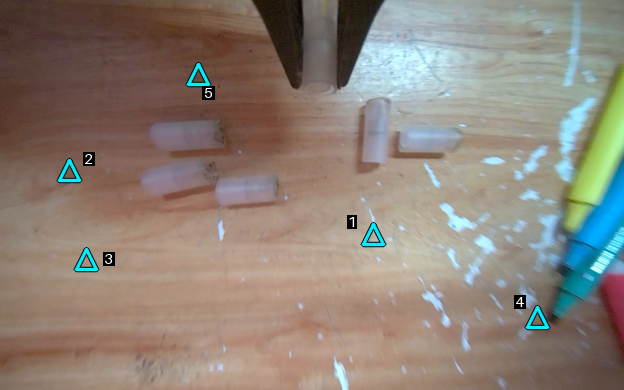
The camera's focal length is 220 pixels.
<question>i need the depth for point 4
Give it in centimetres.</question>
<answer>I'd estimate 18.0 centimetres.</answer>
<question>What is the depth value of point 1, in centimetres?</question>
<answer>That's 15.6 centimetres.</answer>
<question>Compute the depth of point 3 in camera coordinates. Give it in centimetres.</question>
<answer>Its depth is about 13.9 centimetres.</answer>
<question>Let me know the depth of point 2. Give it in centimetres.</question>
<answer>Roughly 13.1 centimetres from the viewpoint.</answer>
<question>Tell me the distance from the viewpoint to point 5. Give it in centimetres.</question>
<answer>Roughly 13.0 centimetres from the viewpoint.</answer>
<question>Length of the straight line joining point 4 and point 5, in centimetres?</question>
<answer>My estimate is 30.4 centimetres.</answer>
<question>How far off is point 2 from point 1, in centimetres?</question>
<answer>Around 19.4 centimetres.</answer>
